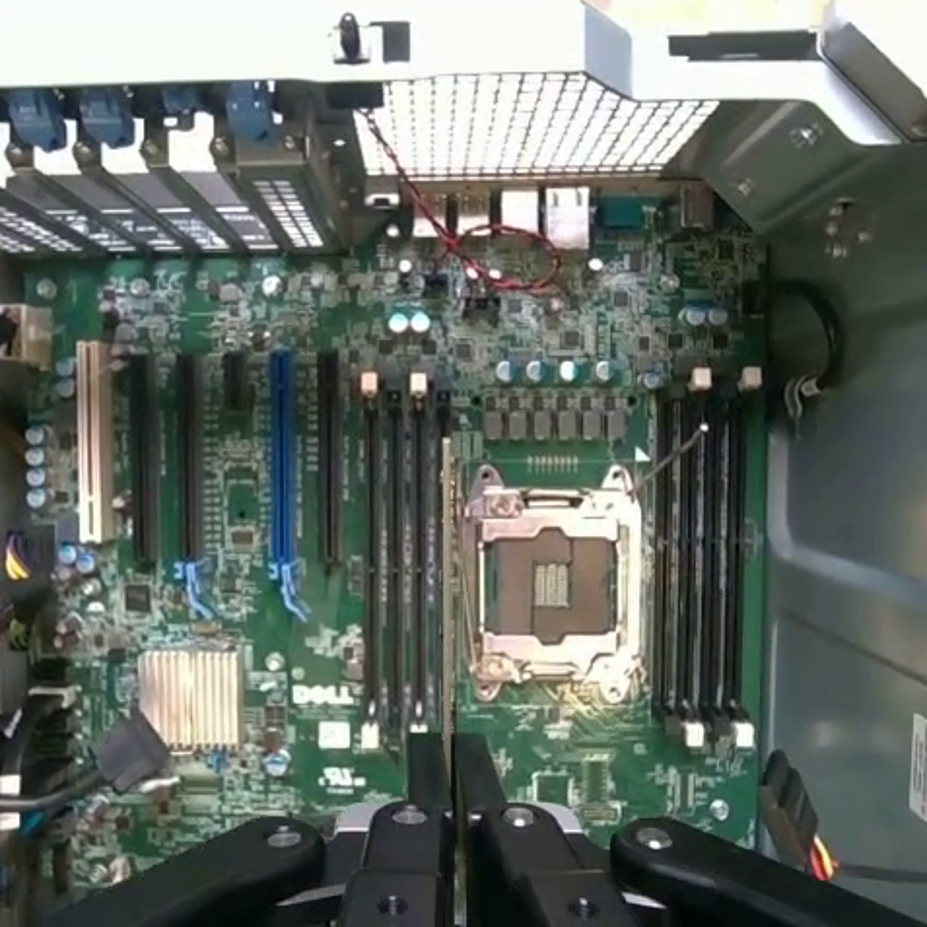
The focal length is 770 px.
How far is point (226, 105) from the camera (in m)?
0.21
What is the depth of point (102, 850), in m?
0.35
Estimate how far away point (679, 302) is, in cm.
33.0
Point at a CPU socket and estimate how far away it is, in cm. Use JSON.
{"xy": [550, 556], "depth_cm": 33.3}
